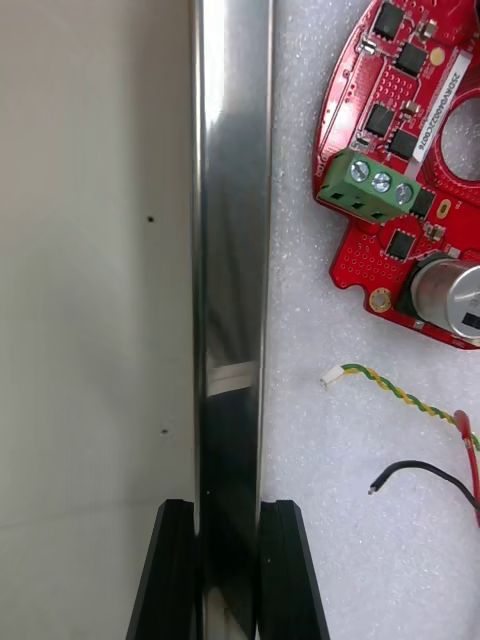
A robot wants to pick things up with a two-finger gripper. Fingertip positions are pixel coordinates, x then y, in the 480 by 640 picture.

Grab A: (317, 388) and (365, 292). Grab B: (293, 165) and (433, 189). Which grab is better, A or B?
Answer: B

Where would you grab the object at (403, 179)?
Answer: [[335, 249], [394, 128]]

